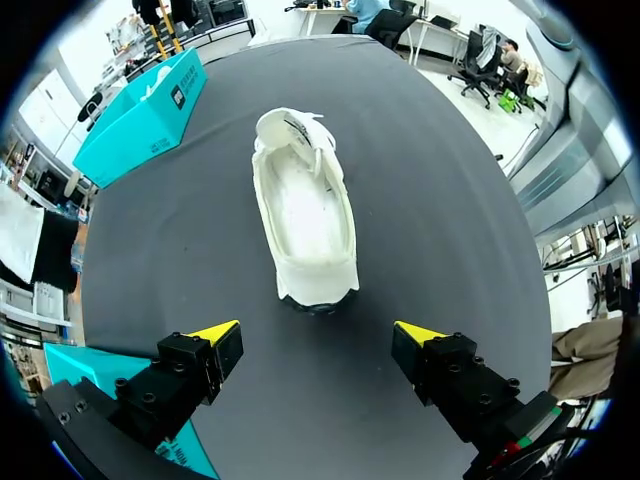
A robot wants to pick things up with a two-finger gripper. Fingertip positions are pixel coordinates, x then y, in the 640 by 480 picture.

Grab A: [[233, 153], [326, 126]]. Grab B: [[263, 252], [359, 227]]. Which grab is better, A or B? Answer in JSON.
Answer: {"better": "B", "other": "off_balance"}

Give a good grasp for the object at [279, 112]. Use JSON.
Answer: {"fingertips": [[259, 241], [351, 195]]}

